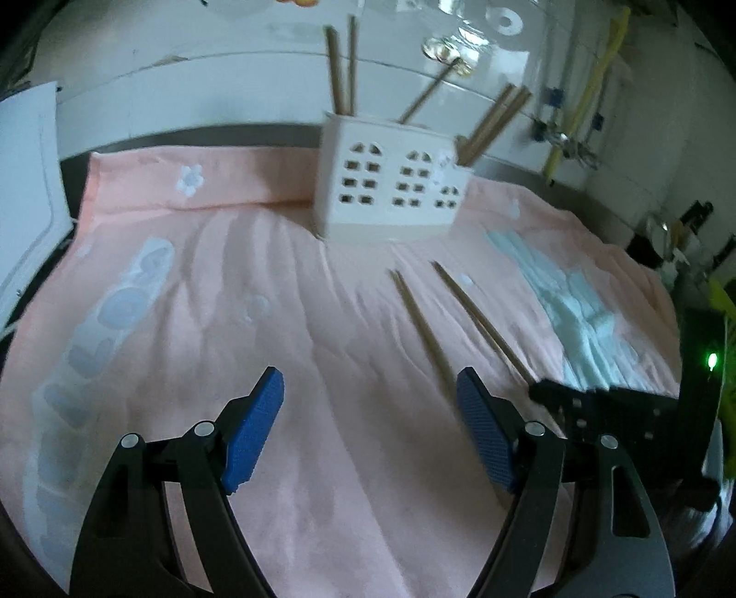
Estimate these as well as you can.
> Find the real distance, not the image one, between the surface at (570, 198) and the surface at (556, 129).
roughly 22.0 centimetres
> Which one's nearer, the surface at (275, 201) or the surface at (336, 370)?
the surface at (336, 370)
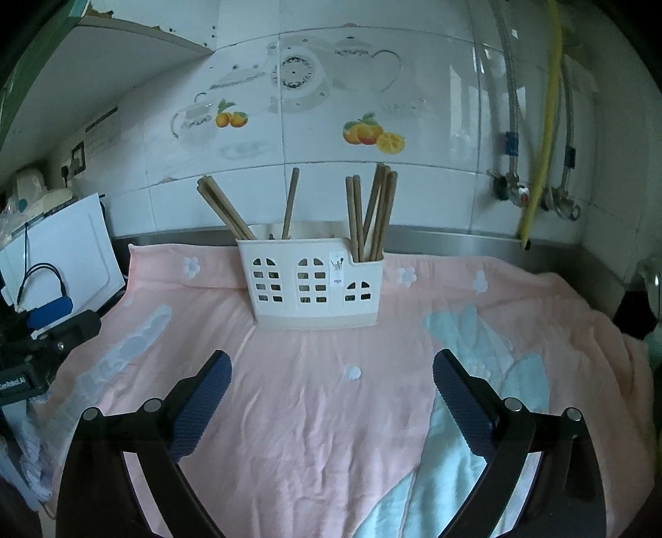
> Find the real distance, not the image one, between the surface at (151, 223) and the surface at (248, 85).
roughly 37.6 centimetres
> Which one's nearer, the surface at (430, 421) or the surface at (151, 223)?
the surface at (430, 421)
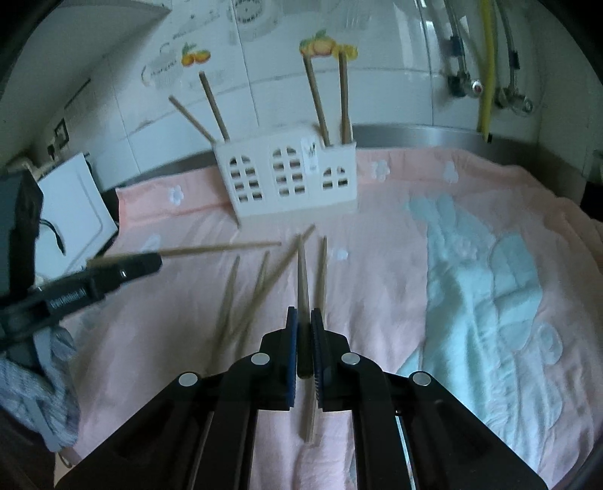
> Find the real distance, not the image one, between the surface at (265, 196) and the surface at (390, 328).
roughly 23.8 centimetres
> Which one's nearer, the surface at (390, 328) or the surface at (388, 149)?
the surface at (390, 328)
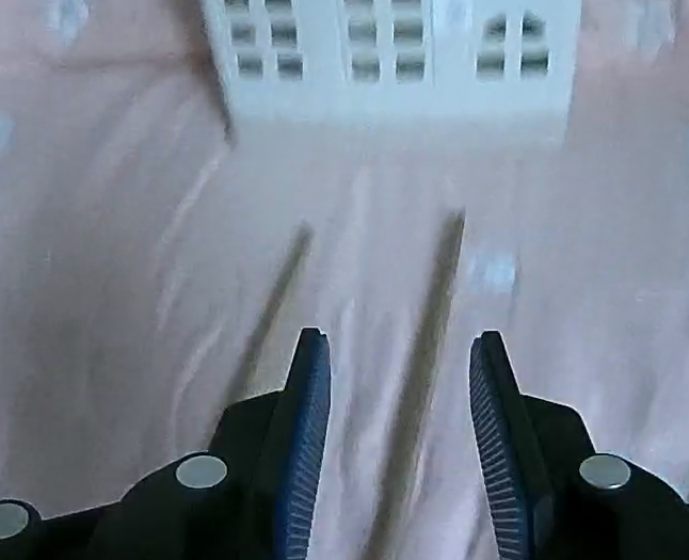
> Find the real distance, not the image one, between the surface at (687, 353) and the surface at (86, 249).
roughly 28.5 centimetres
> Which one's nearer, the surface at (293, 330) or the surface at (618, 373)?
the surface at (618, 373)
